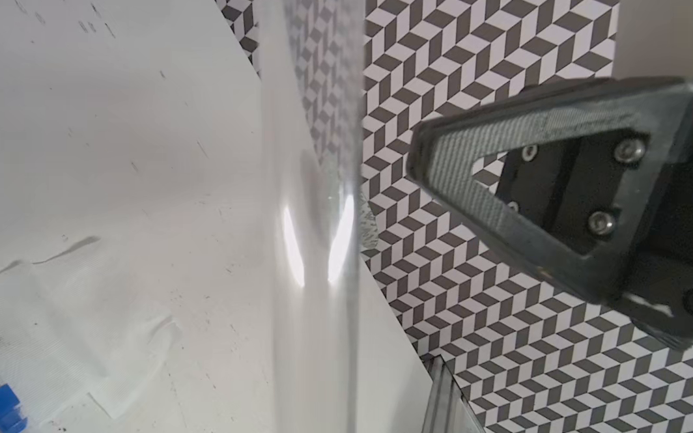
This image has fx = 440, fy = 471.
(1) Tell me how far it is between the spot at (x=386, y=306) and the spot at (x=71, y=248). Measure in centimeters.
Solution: About 46cm.
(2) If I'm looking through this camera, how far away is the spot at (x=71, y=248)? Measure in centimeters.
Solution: About 24cm.
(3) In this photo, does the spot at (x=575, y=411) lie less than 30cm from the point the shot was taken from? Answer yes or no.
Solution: No.
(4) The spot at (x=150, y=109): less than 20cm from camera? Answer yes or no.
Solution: No.
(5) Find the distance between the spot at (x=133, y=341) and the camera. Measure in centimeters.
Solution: About 25cm.
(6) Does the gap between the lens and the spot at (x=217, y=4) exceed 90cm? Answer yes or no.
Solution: No.
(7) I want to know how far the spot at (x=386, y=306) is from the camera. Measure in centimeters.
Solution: About 64cm.
